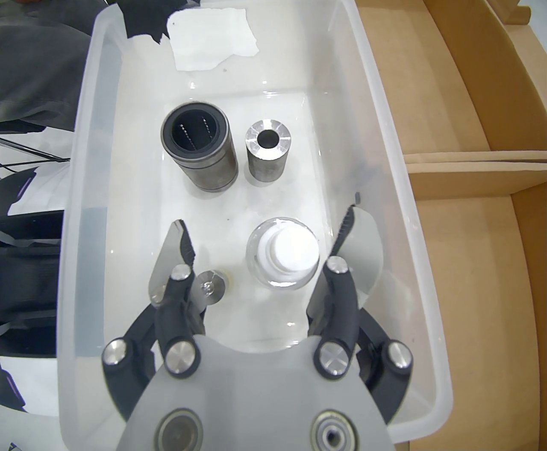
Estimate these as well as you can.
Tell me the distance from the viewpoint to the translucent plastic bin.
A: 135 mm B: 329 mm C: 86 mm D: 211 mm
D

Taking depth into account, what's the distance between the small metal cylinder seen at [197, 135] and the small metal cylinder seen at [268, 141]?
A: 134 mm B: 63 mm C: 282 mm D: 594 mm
B

